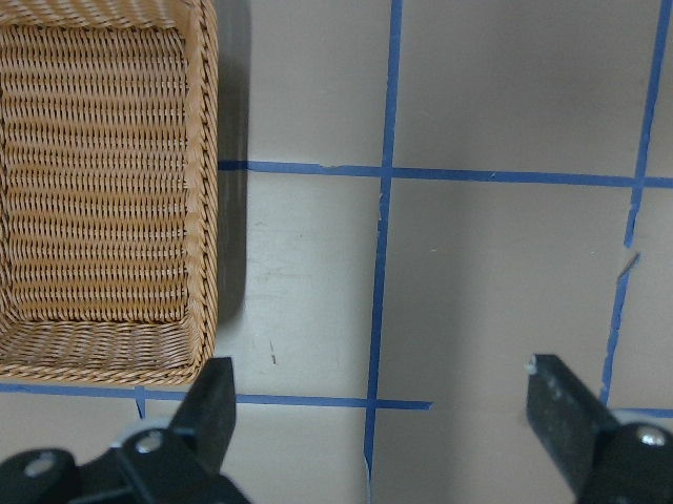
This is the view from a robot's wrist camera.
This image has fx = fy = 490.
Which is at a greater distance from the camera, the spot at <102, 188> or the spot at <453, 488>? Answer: The spot at <453, 488> is more distant.
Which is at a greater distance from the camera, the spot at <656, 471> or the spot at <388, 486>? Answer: The spot at <388, 486> is more distant.
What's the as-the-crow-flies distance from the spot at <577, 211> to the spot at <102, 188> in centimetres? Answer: roughly 45.0 cm
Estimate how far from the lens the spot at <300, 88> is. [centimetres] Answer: Roughly 44.9 cm.
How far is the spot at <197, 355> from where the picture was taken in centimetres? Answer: Roughly 44.1 cm.
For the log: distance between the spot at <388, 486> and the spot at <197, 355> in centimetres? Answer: approx 25.6 cm
